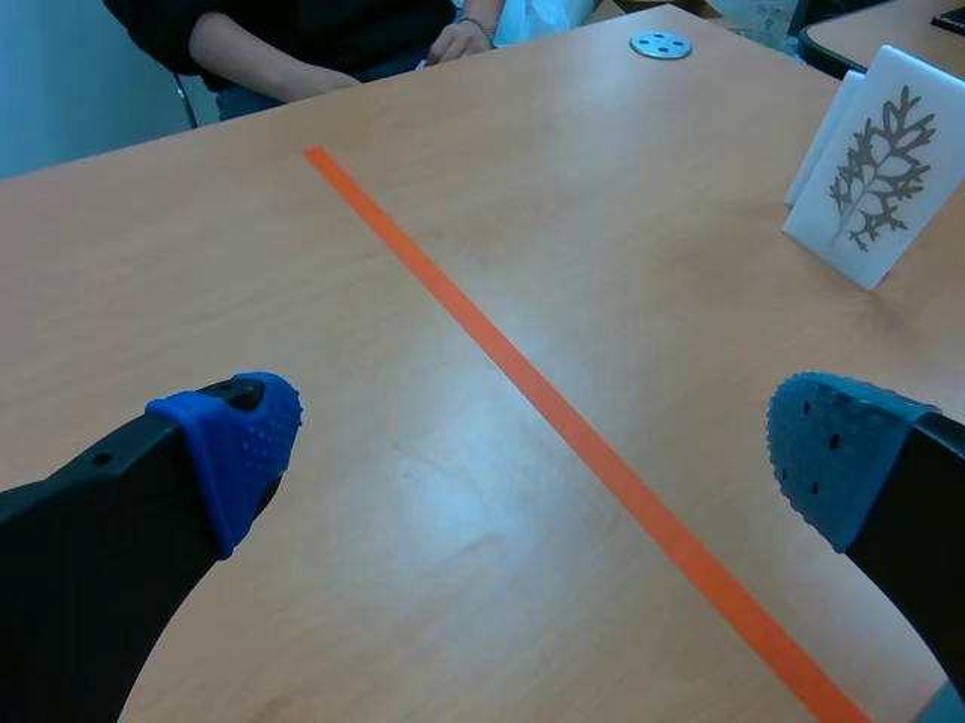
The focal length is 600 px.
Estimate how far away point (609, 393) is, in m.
0.388
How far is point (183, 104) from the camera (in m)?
0.999
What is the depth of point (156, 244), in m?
0.466
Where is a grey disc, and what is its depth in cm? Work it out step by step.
Location: (665, 45)
Edges: (631, 45), (691, 45)
Apparent span = 691 − 631 = 60 px
True span ≈ 7.9 cm
Depth = focal length × true span / apparent span = 600 × 7.9 / 60 = 79.0 cm
